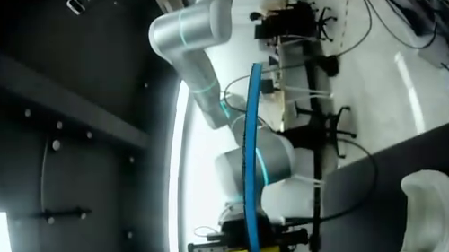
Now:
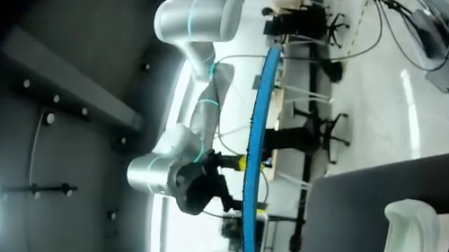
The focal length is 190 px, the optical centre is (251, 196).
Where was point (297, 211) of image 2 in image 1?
[313, 210]
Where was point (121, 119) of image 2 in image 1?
[127, 139]
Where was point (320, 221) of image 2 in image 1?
[337, 213]
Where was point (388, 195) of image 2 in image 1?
[400, 173]
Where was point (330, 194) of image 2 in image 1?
[342, 183]
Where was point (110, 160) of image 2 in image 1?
[121, 180]
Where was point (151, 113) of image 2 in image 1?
[156, 130]
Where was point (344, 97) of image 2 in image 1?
[343, 90]
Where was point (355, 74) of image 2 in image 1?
[350, 65]
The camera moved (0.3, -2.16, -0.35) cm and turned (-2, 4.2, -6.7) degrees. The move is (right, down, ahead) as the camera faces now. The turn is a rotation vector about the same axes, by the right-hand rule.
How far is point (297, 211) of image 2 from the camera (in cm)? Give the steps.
Match in image 1: (313, 210)
Lens distortion: small
Without the rotation = (313, 210) rotated by (2, -4.2, 6.7) degrees = (296, 209)
Disparity in y = 209 - 211 = -2 px, too small to triangulate
Depth by eye ≈ 318.8 cm
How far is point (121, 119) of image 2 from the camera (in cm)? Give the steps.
Match in image 1: (127, 139)
Lens distortion: too large to triangulate
Depth by eye ≈ 202.2 cm
